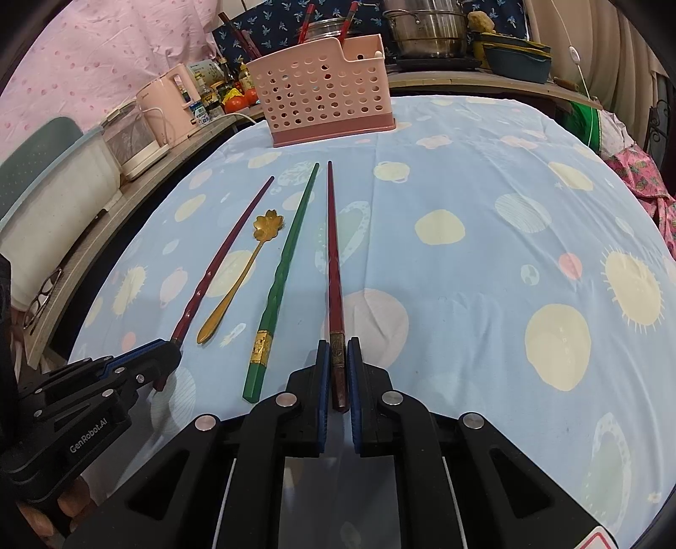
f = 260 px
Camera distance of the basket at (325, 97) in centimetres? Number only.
28.2
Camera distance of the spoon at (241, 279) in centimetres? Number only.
18.0
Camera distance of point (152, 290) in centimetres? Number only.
20.5
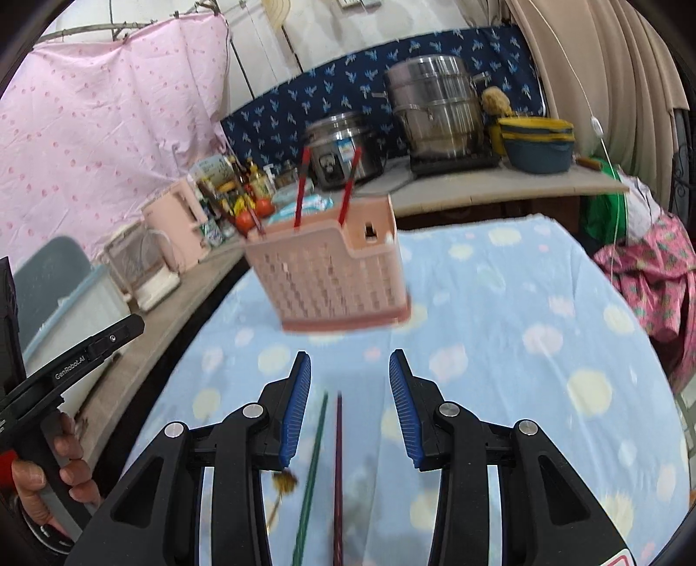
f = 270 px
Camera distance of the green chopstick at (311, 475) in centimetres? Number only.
20.3
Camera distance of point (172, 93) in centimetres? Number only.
71.1
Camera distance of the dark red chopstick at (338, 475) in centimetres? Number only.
19.9
